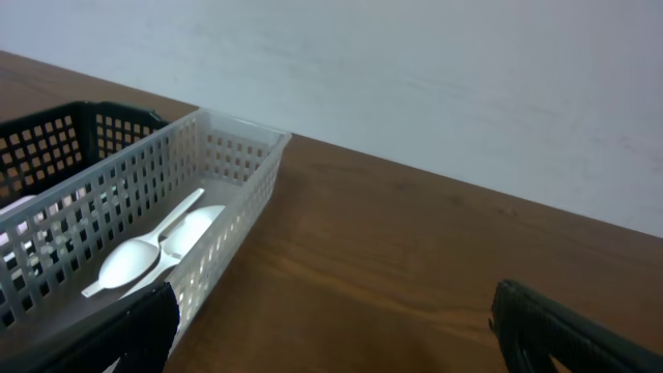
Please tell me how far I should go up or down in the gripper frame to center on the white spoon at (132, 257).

Down: 10.4 centimetres

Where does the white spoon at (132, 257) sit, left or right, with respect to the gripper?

Left

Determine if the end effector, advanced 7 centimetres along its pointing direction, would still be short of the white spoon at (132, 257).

Yes

